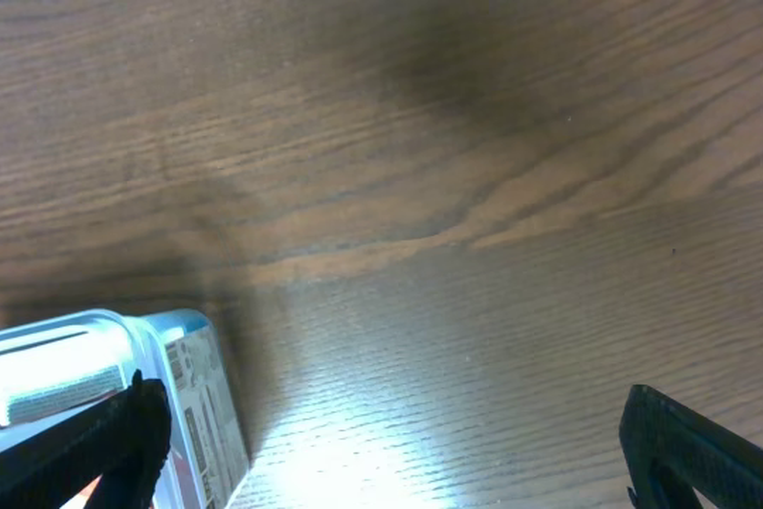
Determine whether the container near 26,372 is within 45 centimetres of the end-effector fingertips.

yep

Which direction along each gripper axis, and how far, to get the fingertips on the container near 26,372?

left 17.7 centimetres, down 7.2 centimetres and forward 10.1 centimetres

